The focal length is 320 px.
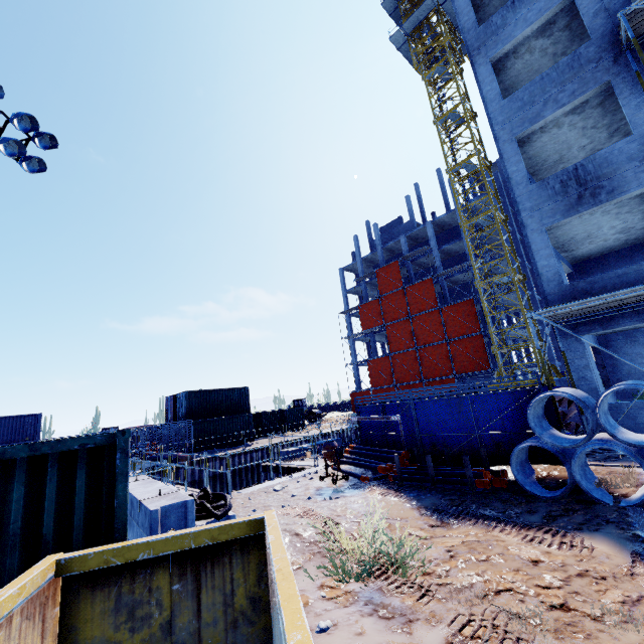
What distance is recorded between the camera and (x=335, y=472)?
12.5 m

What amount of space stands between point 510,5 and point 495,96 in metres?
3.63

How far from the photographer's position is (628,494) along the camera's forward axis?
21.4ft

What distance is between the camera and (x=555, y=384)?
1977 centimetres

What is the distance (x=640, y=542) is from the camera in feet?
16.5

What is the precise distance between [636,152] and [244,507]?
16123 millimetres

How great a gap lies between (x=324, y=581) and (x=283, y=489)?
19.2 ft

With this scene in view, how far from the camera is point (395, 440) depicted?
1220 centimetres

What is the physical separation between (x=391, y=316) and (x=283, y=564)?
41.6m

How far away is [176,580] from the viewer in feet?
9.21

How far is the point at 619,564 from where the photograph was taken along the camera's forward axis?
454 cm

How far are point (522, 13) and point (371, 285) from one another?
3807 centimetres

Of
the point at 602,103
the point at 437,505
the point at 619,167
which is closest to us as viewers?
the point at 437,505

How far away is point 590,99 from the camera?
11.9 meters

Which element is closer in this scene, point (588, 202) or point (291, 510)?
point (291, 510)

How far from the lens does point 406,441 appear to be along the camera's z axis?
11656mm

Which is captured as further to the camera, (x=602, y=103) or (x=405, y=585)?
(x=602, y=103)

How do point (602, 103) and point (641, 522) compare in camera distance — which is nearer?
point (641, 522)

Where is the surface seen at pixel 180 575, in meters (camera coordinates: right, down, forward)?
(-1.24, 2.22, 2.82)

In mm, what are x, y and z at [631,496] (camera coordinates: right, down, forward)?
(6186, 3490, 6438)

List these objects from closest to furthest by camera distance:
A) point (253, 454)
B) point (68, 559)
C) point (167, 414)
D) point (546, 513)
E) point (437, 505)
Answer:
point (68, 559) → point (546, 513) → point (437, 505) → point (253, 454) → point (167, 414)

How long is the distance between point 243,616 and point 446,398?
29.4ft

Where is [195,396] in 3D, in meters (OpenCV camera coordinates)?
(-11.12, 6.60, 28.36)
